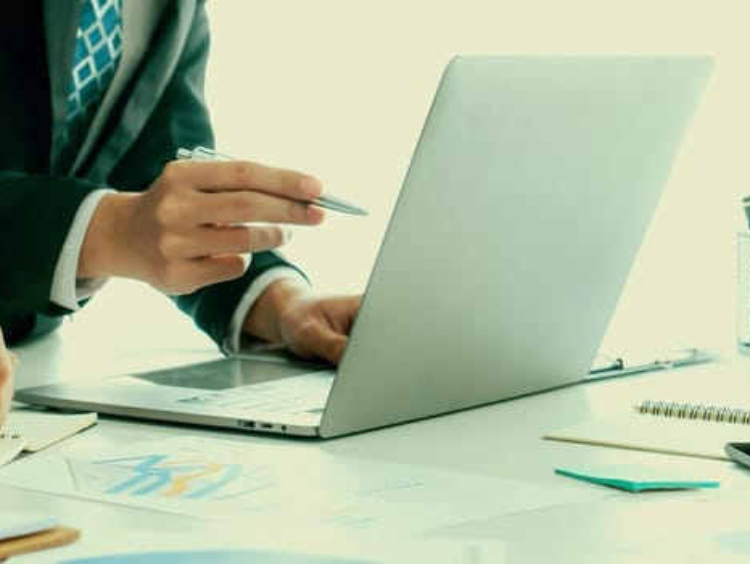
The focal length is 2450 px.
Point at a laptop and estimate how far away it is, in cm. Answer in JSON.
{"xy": [465, 255], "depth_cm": 143.8}
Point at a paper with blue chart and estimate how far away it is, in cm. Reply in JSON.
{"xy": [280, 485], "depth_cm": 129.1}
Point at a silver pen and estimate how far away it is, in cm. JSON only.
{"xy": [319, 202], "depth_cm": 146.6}
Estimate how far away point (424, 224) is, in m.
1.39
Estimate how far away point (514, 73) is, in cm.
138.3
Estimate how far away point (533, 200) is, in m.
1.47
